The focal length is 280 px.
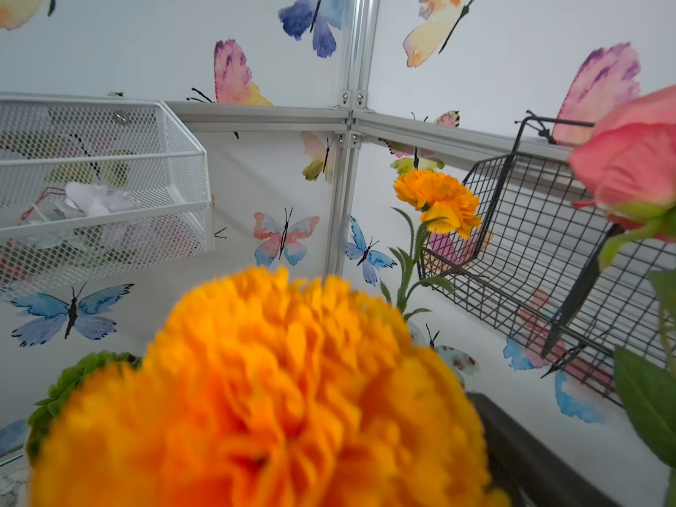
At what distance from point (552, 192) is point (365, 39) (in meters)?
0.342

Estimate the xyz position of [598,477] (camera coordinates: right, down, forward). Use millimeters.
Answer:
(303, 244, 354)

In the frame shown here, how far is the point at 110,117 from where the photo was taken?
0.901ft

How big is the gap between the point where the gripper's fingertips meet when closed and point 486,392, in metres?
0.440

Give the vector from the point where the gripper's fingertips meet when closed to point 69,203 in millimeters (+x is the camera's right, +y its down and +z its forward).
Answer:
(-195, -85, 102)

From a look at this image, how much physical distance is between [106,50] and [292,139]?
0.821 ft

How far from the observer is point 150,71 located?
1.050ft

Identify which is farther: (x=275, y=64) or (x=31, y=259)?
(x=275, y=64)

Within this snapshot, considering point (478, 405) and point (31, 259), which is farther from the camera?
point (31, 259)

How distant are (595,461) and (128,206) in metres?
0.555

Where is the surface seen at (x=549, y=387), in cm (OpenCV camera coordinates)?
(26.5, 15.8, 37.9)

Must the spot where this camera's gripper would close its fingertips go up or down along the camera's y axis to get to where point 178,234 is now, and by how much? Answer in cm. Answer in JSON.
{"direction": "up", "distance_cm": 6.6}

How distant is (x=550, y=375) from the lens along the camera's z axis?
0.375 meters

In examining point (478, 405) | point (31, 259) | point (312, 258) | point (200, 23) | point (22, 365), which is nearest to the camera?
point (478, 405)

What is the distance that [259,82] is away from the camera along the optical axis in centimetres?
39.9

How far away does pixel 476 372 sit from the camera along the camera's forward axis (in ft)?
1.476

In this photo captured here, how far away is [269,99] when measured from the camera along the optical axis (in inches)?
16.51

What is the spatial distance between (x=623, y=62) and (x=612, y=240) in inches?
8.12

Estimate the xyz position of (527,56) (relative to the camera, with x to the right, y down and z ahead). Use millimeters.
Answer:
(207, -201, 325)

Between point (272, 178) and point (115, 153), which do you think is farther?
point (272, 178)

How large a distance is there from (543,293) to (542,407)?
0.486 ft

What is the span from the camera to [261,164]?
452 millimetres

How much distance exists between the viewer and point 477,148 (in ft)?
1.203

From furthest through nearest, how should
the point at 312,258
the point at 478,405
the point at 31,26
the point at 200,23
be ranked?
the point at 312,258
the point at 200,23
the point at 31,26
the point at 478,405

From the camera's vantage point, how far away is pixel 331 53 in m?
0.449

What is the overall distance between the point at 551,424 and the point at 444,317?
0.171m

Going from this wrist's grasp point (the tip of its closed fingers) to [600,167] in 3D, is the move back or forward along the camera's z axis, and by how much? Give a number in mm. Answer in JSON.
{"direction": "forward", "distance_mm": 73}
